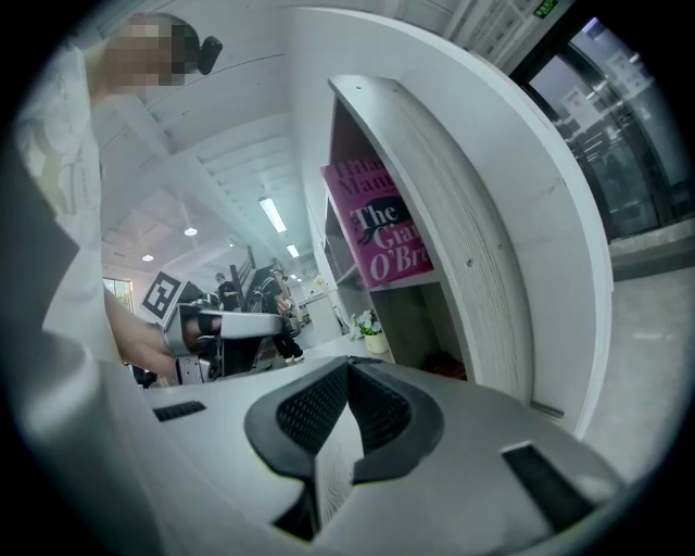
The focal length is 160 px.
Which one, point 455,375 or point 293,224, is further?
point 293,224

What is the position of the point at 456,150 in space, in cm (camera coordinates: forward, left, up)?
(16.2, -14.5, 16.4)

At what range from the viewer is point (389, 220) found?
0.905 ft

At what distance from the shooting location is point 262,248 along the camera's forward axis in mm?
3647

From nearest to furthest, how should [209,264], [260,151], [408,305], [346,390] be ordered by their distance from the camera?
[346,390]
[408,305]
[260,151]
[209,264]

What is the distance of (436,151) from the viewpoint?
15.5cm

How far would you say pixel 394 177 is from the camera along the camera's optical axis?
148mm

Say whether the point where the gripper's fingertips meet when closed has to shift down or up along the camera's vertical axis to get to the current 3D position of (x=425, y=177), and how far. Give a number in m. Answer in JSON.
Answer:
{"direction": "up", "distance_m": 0.153}

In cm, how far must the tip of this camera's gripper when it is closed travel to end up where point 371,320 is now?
52.6

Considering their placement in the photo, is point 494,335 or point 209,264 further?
point 209,264

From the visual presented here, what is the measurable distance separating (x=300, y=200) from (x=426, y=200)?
3.11 metres

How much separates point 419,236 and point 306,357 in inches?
33.45

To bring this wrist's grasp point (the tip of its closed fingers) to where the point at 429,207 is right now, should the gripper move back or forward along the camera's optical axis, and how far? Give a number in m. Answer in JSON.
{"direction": "forward", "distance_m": 0.034}

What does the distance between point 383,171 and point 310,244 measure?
149.68 inches

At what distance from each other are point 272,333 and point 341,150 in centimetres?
33.9

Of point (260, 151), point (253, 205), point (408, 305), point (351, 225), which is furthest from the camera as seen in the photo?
point (253, 205)

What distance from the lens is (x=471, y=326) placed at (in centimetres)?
13.0

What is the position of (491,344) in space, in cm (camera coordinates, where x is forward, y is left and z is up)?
(13.0, -15.0, -7.3)

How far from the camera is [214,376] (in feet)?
0.53

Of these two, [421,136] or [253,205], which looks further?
[253,205]

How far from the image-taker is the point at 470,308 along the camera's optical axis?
0.432 feet

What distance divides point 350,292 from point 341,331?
1.18m

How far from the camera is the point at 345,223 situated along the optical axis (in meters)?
0.27

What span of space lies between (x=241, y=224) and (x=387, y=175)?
3053 mm

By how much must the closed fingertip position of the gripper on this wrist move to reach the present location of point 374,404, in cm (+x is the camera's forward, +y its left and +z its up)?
(-3.0, -2.2, -2.0)

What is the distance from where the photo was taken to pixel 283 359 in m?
2.23

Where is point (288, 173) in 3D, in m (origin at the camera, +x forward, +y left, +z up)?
(2.115, 0.868, 1.493)
